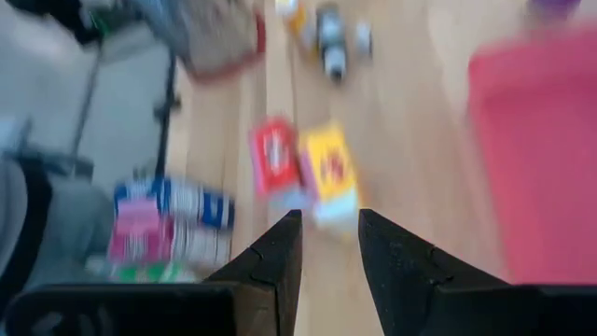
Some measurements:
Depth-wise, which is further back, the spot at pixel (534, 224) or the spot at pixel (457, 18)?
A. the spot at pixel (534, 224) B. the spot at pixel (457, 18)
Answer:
B
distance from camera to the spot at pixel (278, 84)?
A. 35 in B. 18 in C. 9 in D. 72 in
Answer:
B
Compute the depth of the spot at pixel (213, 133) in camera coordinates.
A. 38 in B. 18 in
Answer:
B
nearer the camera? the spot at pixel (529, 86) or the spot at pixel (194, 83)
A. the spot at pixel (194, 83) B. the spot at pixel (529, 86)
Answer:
B
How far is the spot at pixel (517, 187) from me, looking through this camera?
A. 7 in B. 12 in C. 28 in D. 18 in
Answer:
B
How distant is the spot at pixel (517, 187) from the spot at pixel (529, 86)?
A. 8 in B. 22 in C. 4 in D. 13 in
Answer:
C
